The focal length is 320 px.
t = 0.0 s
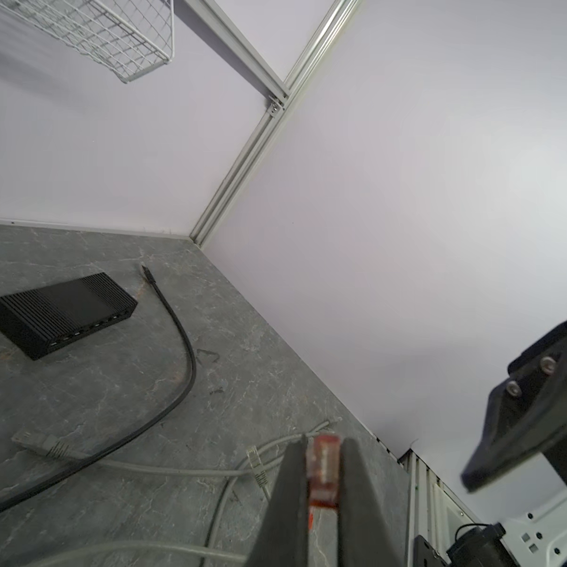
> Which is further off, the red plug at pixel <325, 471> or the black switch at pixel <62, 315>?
black switch
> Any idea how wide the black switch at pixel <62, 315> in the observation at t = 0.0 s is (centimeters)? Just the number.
7
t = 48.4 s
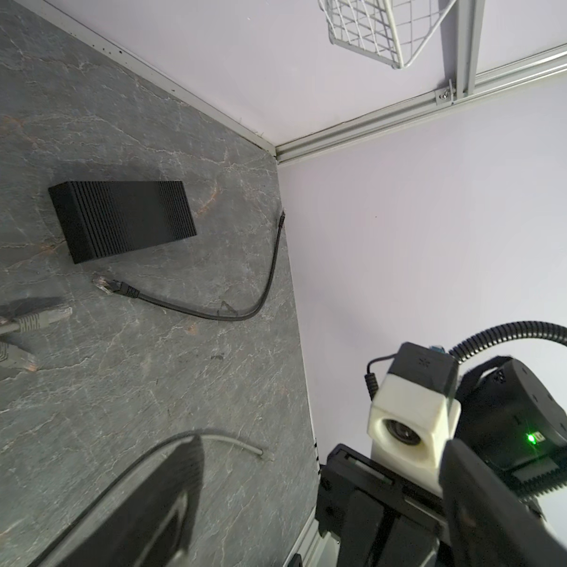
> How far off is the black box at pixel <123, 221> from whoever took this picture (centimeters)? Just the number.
32
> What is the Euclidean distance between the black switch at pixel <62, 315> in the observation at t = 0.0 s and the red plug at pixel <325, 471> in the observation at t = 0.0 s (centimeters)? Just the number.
40
